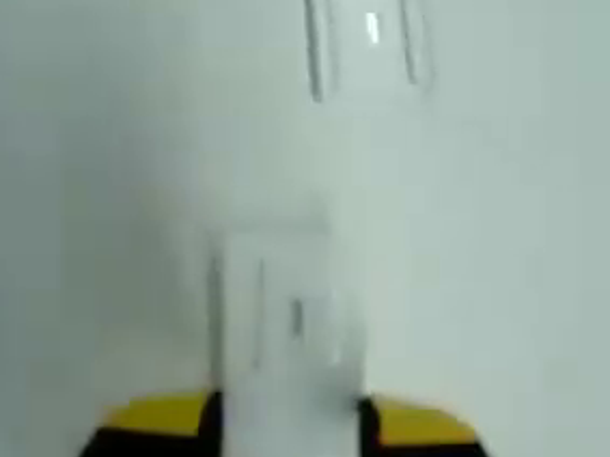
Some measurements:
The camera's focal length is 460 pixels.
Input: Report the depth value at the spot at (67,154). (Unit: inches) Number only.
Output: 4.8
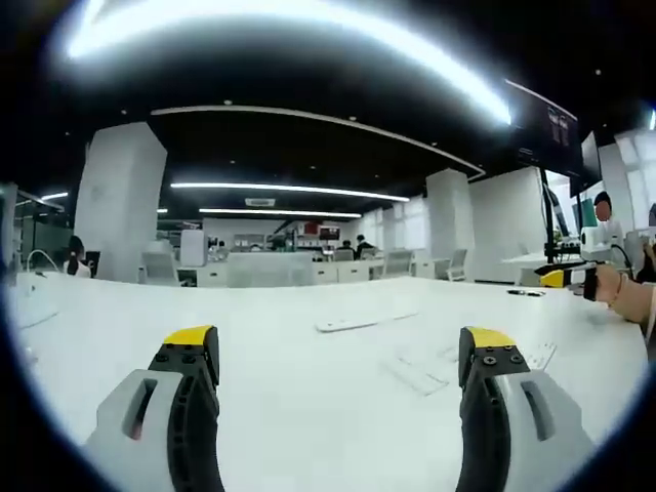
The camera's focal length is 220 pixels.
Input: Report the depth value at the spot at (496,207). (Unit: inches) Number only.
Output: 145.2
